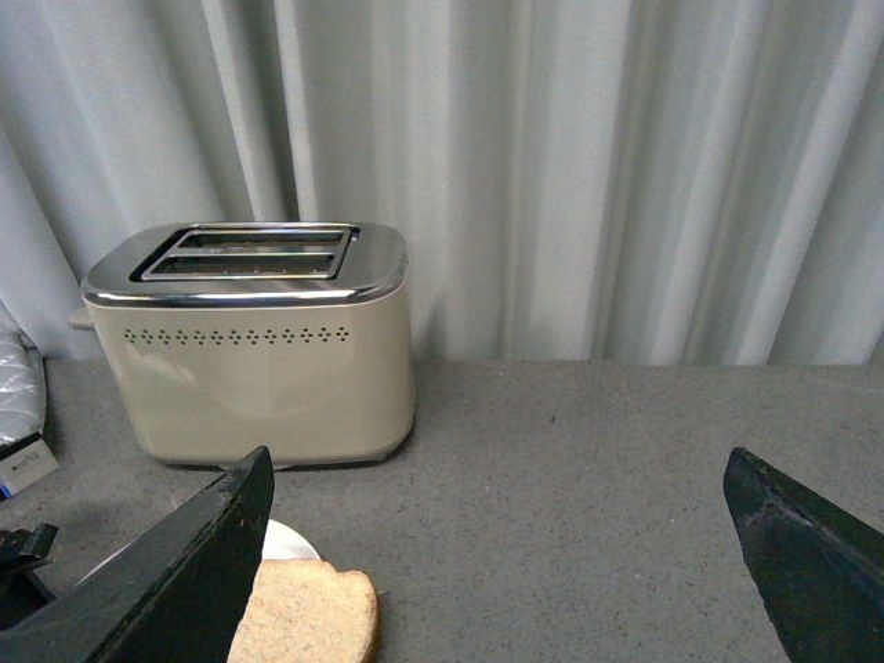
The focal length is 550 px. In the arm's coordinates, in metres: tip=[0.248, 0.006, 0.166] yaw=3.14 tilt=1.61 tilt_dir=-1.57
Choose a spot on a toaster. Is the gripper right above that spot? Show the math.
Toaster: pixel (250, 334)
Spot straight below the gripper: below the picture
Error right in the picture ~ -0.156 m
Error up in the picture ~ 0.285 m
Picture right, in the arm's axes = (cos(yaw), sin(yaw)) = (cos(3.14), sin(3.14)) = (-1.000, 0.002)
Picture up, in the arm's axes = (-sin(yaw), cos(yaw)) = (-0.002, -1.000)
Move = error right * picture right + error up * picture up = -0.156 * (-1.000, 0.002) + 0.285 * (-0.002, -1.000) = (0.155, -0.285) m
New position = tip + move = (0.248, 0.006) + (0.155, -0.285) = (0.403, -0.279) m
Distance to move = sqrt(0.155**2 + (-0.285)**2) = 0.324 m
Lined up (within 0.02 m)? 0.324 >= 0.02, so no
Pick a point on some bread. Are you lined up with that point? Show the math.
Bread: pixel (311, 613)
Spot straight below the gripper: below the picture
Error right in the picture ~ -0.099 m
Error up in the picture ~ 0.146 m
Picture right, in the arm's axes = (cos(yaw), sin(yaw)) = (cos(3.14), sin(3.14)) = (-1.000, 0.002)
Picture up, in the arm's axes = (-sin(yaw), cos(yaw)) = (-0.002, -1.000)
Move = error right * picture right + error up * picture up = -0.099 * (-1.000, 0.002) + 0.146 * (-0.002, -1.000) = (0.099, -0.146) m
New position = tip + move = (0.248, 0.006) + (0.099, -0.146) = (0.347, -0.140) m
Distance to move = sqrt(0.099**2 + (-0.146)**2) = 0.176 m
Lined up (within 0.02 m)? 0.176 >= 0.02, so no
